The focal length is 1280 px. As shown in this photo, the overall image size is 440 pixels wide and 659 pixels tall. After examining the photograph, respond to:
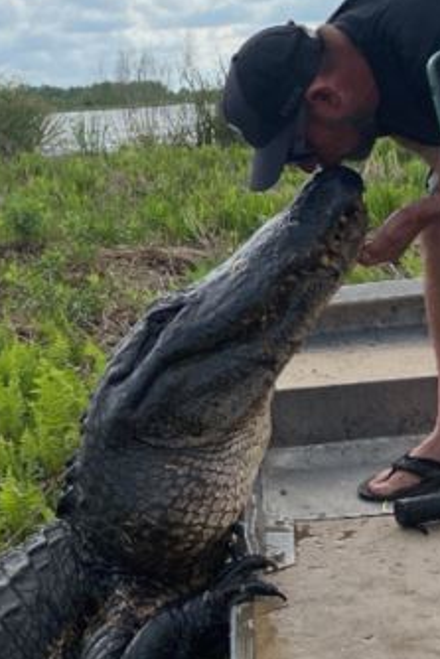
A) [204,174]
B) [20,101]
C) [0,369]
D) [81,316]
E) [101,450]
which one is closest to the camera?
[101,450]

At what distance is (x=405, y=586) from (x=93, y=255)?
5.29 meters

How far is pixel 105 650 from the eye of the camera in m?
2.84

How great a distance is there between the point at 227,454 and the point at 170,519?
0.71ft

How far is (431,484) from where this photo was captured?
11.4 feet

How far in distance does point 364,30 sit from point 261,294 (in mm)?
823

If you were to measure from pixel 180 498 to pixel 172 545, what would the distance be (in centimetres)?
12

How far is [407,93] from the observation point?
134 inches

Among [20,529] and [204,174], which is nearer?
[20,529]

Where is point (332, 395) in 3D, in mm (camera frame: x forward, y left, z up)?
(3989, -347, -205)

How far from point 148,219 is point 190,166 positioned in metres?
2.73

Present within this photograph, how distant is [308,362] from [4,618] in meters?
1.78

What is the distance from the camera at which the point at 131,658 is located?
276 cm

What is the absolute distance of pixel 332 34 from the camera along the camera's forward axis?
3.43 metres

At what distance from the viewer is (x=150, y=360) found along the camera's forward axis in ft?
10.0

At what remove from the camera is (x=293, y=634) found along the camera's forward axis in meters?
2.67

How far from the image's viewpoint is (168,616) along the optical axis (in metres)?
2.80

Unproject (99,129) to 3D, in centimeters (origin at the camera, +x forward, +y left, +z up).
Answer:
(1463, 137, 227)

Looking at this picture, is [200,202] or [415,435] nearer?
[415,435]

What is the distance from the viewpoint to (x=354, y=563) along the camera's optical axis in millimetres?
3048

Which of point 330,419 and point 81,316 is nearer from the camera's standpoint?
point 330,419

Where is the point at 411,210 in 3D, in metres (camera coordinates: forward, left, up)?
(3.31, -0.48, 0.30)

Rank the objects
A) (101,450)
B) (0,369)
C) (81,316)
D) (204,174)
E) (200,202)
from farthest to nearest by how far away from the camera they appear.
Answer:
(204,174) > (200,202) > (81,316) > (0,369) > (101,450)
